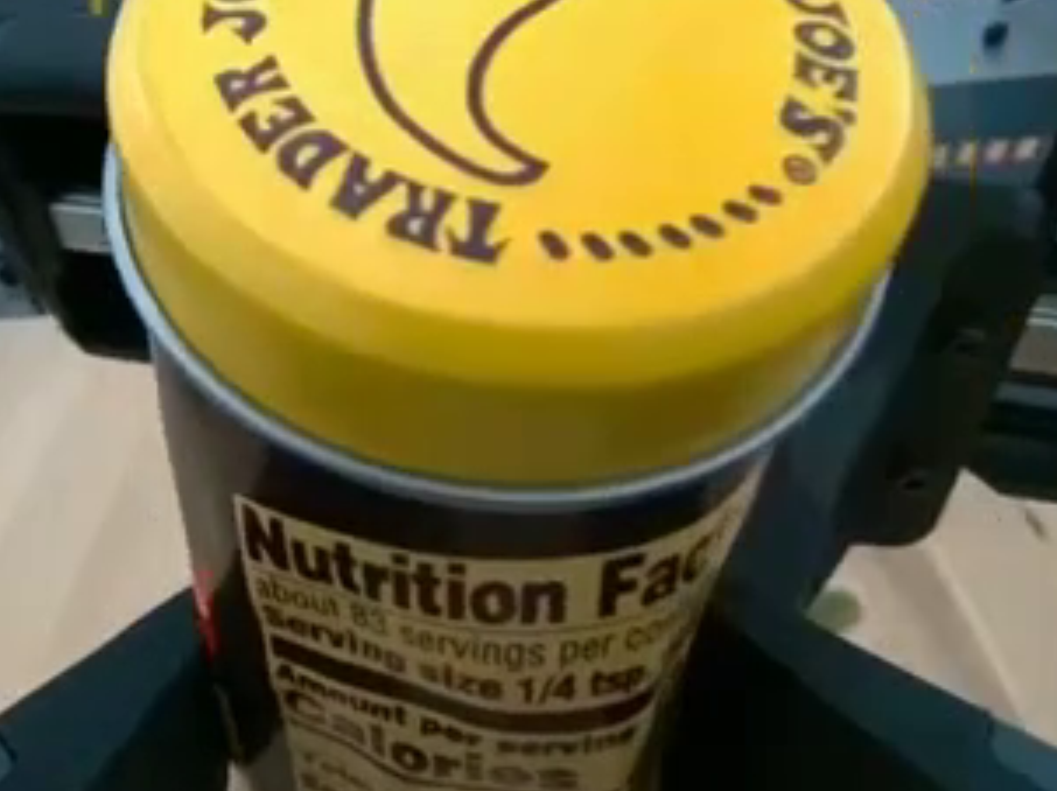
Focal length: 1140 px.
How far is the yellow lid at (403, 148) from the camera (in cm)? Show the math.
Real size ≈ 4.2 cm
Edges: (117, 148), (925, 148)
Size in pixels = 925 - 117 = 808 px
Depth = focal length * real size / size in pixels = 1140 * 4.2 / 808 = 5.9 cm
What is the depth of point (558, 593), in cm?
6.7
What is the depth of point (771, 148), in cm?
5.9
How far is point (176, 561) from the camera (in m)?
0.322
